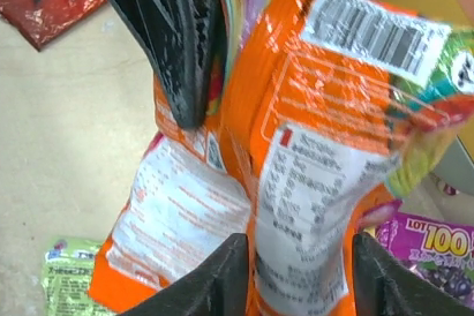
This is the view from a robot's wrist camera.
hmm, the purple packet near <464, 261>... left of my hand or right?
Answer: right
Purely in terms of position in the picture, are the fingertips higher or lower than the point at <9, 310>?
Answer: higher
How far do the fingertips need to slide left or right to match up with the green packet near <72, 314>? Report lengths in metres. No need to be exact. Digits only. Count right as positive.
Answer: -0.20
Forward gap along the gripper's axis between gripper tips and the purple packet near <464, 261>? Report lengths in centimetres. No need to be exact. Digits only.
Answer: 12
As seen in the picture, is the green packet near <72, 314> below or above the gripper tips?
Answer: below
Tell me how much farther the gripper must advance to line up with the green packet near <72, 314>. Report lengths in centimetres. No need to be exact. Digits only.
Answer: 8
